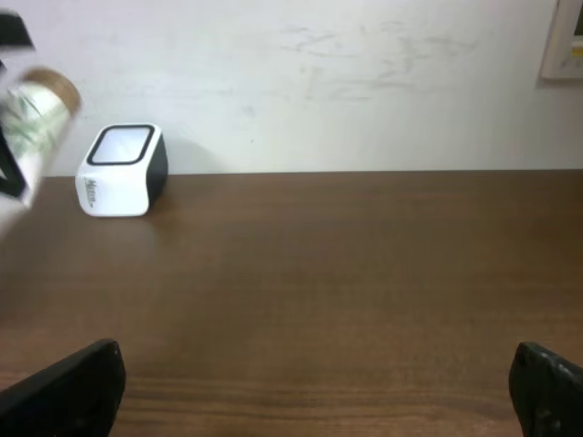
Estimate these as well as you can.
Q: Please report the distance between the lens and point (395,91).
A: 22.2 in.
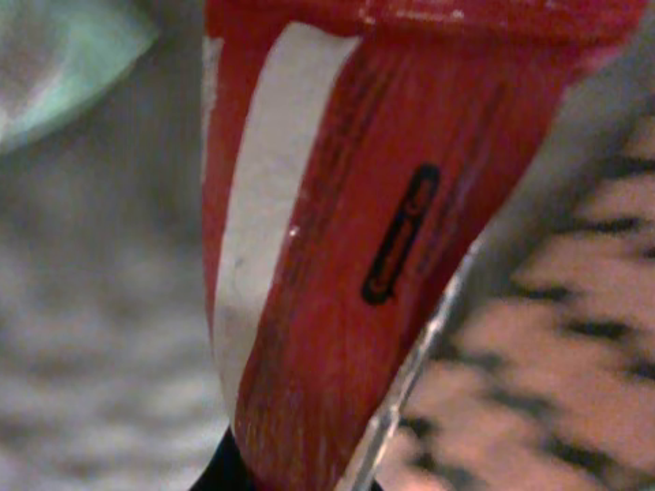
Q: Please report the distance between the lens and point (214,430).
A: 6.9 in.
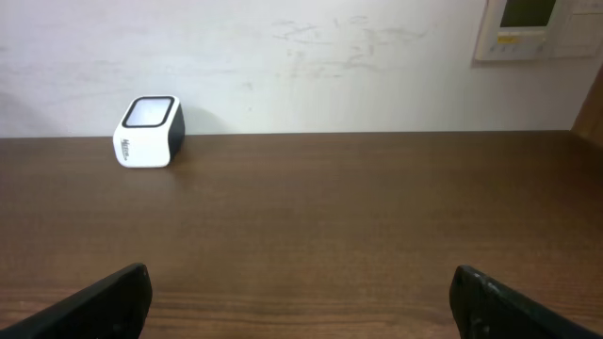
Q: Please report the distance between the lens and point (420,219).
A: 15.1 in.
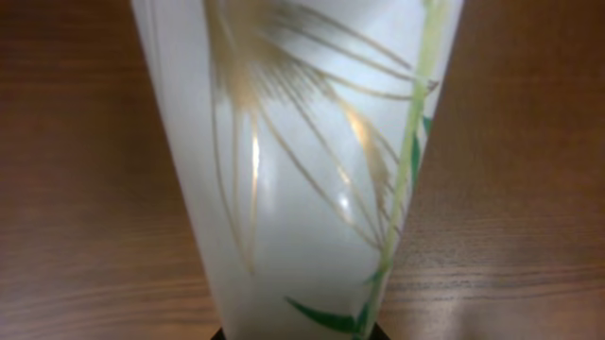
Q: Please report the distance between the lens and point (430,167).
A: 9.3 in.
